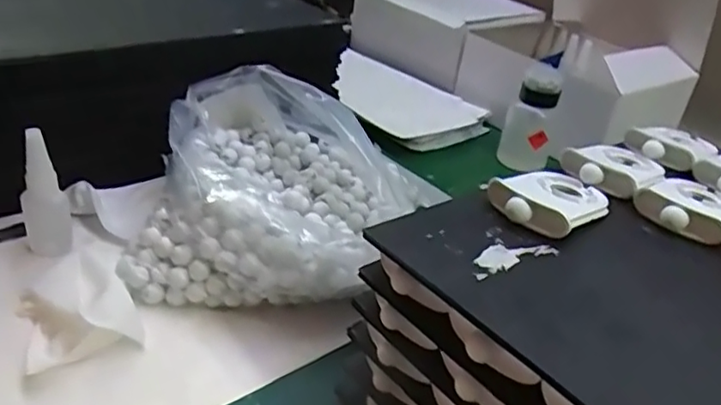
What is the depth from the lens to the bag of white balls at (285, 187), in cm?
52.1
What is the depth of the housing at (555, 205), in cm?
40.0
